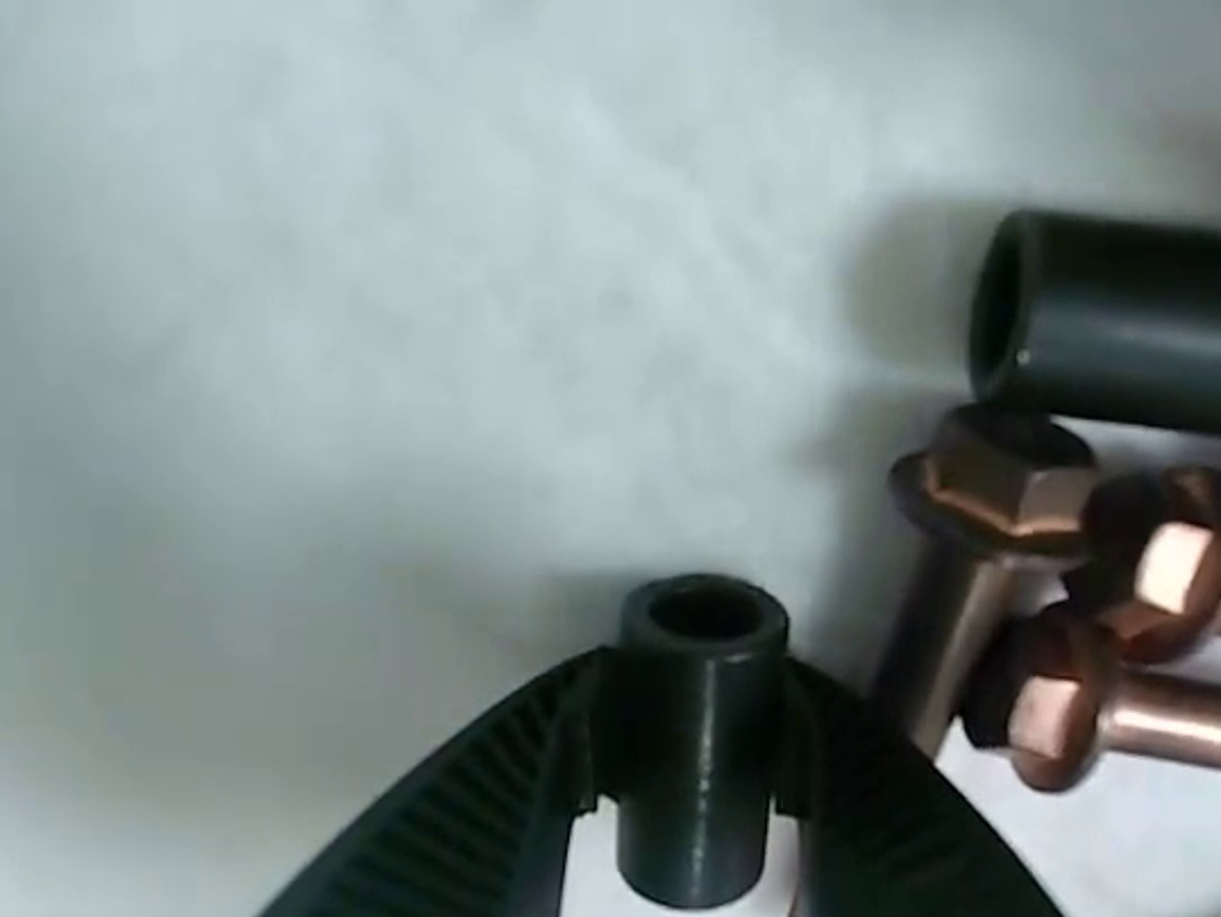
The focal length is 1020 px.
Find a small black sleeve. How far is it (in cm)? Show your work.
Position in the image: (702, 775)
Edge pixels: (670, 906), (701, 576)
Apparent size = √((701 − 670)² + (906 − 576)²) = 331 px
Real size ≈ 4.2 cm
Distance from the camera = focal length × real size ÷ apparent size = 1020 × 4.2 ÷ 331 = 12.9 cm
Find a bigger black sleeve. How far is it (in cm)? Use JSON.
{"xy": [1206, 330], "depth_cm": 9.8}
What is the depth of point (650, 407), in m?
0.12
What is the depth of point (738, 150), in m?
0.11
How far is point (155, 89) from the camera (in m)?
0.11
